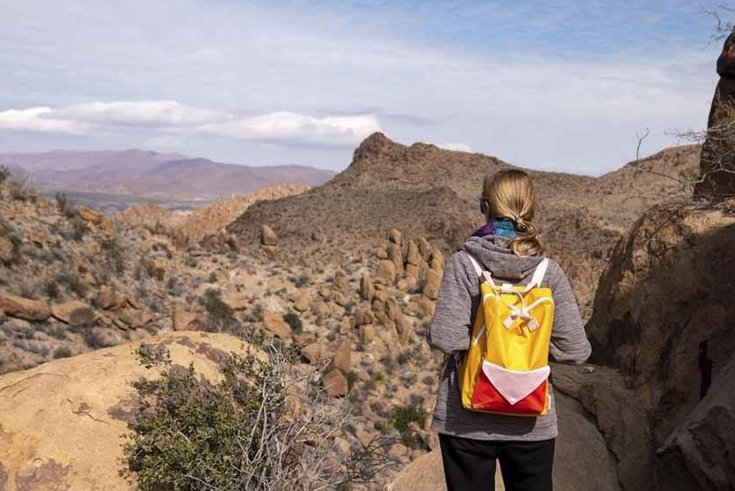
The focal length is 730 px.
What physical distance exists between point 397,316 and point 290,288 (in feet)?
12.9

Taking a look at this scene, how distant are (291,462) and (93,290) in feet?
45.0

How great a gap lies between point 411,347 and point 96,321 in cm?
810

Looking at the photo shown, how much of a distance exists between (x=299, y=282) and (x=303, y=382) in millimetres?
17289

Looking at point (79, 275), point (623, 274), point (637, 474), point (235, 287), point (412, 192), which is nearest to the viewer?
point (637, 474)

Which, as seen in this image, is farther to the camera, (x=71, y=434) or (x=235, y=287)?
(x=235, y=287)

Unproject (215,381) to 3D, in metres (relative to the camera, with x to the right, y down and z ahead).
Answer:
(-1.07, 0.95, 5.03)

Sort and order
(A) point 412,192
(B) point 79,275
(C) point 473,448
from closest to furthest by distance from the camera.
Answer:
(C) point 473,448 < (B) point 79,275 < (A) point 412,192

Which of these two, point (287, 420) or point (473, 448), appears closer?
point (473, 448)

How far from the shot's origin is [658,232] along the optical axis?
21.0 ft

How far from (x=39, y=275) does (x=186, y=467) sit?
45.2ft

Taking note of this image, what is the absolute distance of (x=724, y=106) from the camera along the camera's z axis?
27.4 ft

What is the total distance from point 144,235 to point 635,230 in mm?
18842

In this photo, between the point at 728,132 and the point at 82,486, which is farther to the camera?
the point at 728,132

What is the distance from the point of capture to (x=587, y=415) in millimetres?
5930

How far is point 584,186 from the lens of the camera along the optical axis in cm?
4112

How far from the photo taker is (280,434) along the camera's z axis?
467cm

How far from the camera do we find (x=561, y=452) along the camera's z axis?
5408 millimetres

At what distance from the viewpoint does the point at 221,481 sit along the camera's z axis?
14.0 feet

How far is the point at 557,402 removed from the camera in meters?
6.01

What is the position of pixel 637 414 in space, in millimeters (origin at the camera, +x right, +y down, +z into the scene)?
(2140, 1350, 5887)

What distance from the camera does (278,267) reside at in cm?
2384

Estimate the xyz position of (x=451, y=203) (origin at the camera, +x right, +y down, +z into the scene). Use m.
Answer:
(3.77, -1.87, 33.29)
